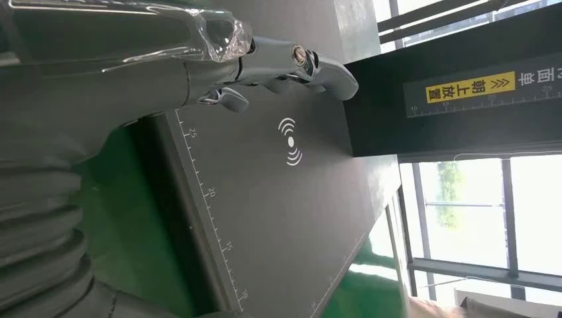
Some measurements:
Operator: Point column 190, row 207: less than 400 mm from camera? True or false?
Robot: true
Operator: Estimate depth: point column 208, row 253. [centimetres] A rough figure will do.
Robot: 23 cm
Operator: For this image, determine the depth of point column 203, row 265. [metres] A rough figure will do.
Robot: 0.23 m
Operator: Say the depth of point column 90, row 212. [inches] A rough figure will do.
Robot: 7 in
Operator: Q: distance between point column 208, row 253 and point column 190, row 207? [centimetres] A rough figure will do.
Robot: 4 cm
